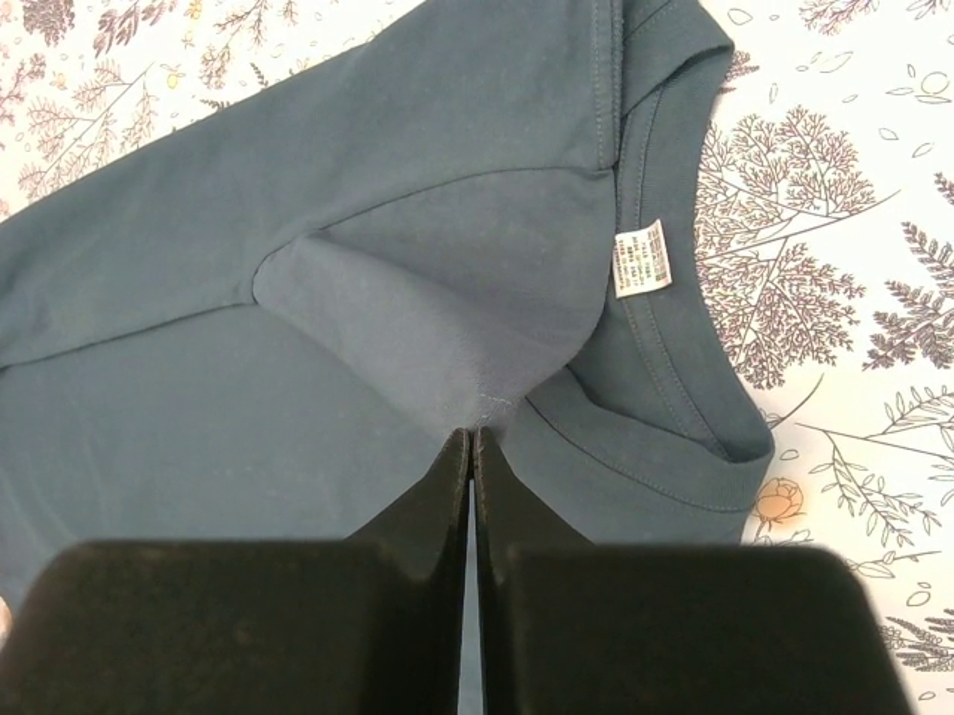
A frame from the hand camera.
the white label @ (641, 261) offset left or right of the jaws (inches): right 2.7
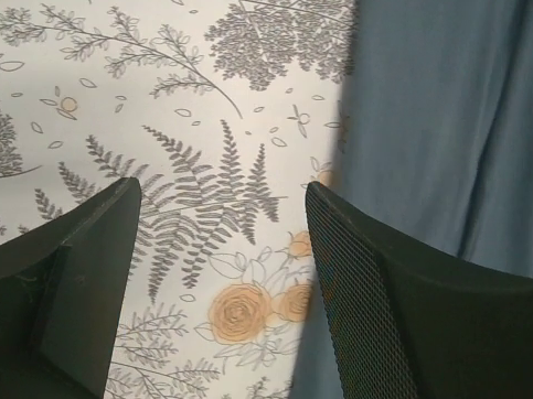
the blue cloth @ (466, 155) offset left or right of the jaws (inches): right 6.4
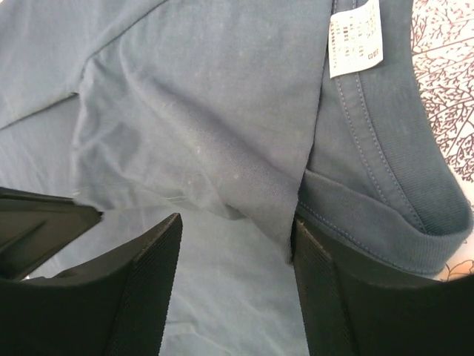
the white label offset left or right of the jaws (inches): right 2.1
